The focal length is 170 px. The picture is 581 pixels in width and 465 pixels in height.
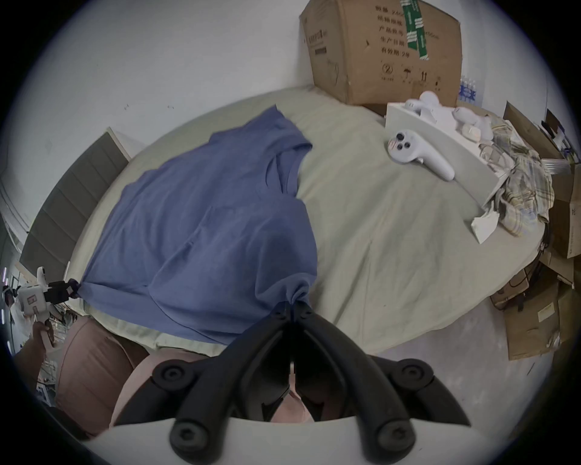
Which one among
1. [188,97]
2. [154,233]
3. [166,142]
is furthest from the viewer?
[188,97]

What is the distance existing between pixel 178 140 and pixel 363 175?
76.2 cm

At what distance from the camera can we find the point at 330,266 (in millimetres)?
166

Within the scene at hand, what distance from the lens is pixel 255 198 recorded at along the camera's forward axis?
0.764ft

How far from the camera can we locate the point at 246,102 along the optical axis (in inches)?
28.43

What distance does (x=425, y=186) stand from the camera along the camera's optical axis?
0.659ft

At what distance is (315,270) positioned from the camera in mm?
162

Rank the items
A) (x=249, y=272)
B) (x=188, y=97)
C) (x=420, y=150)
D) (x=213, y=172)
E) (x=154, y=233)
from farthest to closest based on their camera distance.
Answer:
(x=188, y=97) > (x=213, y=172) > (x=154, y=233) > (x=420, y=150) > (x=249, y=272)

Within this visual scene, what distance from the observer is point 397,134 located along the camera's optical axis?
234mm

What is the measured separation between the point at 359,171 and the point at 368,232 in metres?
0.111

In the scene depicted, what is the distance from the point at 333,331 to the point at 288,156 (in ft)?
0.914

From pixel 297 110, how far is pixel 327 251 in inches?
19.29

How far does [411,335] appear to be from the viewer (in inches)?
4.46

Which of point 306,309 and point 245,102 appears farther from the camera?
point 245,102

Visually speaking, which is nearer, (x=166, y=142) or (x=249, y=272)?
(x=249, y=272)

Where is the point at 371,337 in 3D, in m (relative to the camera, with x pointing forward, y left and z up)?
(0.122, -0.071, -0.092)

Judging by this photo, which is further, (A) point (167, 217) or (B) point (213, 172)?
(B) point (213, 172)

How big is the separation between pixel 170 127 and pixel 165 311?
1.293m

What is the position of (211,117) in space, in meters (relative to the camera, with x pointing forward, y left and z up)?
(0.691, 0.405, 0.591)

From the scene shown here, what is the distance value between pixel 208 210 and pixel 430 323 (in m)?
0.307

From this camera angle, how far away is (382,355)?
116 mm

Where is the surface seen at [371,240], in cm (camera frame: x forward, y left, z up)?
(17.3, -8.8, -0.8)

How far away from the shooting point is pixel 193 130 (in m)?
0.617
